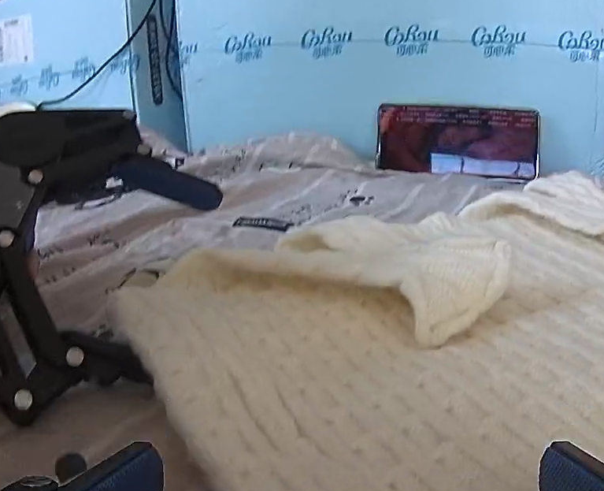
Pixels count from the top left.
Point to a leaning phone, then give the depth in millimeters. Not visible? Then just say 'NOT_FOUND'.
<458, 141>, 552 mm
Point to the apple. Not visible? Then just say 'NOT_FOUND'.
NOT_FOUND
